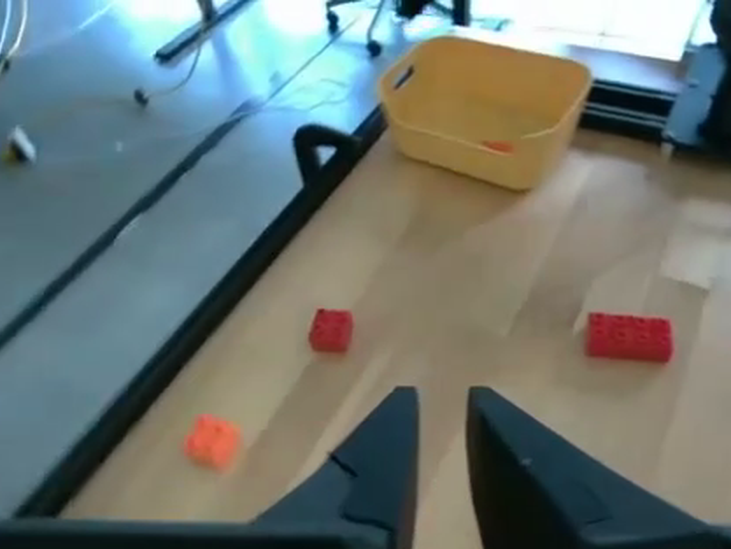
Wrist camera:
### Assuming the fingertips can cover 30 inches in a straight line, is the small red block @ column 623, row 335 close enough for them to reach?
Yes.

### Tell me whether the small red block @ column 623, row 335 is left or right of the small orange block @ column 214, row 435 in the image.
Right.

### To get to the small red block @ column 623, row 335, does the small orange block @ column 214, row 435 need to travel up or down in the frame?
Up.

